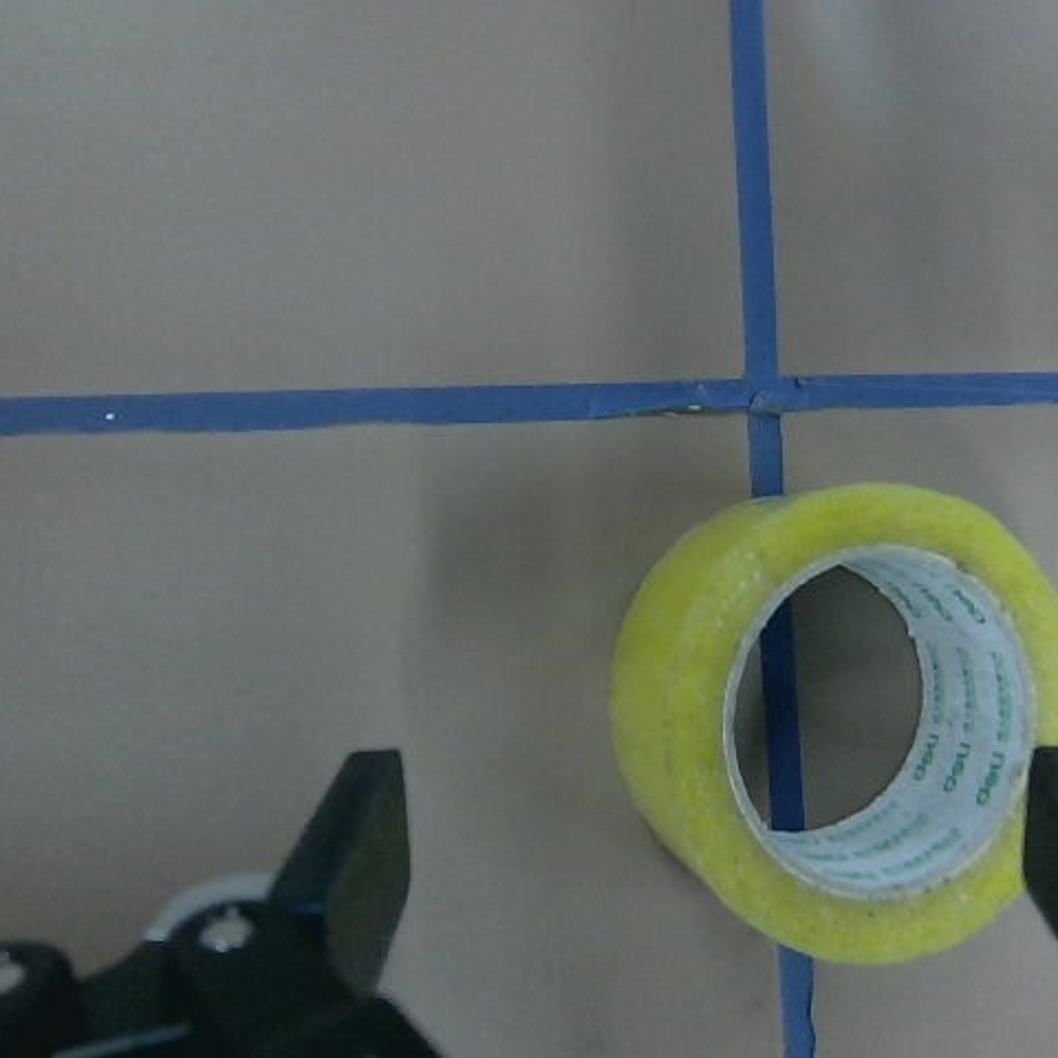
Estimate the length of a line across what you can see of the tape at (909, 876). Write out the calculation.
Actual size ≈ 10.8 cm
Opposite edges: (754, 924), (929, 491)
Size in pixels = √((929 − 754)² + (924 − 491)²) = 467 px
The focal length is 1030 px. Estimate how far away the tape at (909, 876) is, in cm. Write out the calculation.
Depth = focal length × actual size / size in pixels = 1030 × 10.8 / 467 = 23.8 cm
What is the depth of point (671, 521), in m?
0.281
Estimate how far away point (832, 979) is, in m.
0.289
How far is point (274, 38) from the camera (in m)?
0.257
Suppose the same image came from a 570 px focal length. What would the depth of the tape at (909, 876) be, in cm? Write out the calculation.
Depth = focal length × actual size / size in pixels = 570 × 10.8 / 467 = 13.2 cm
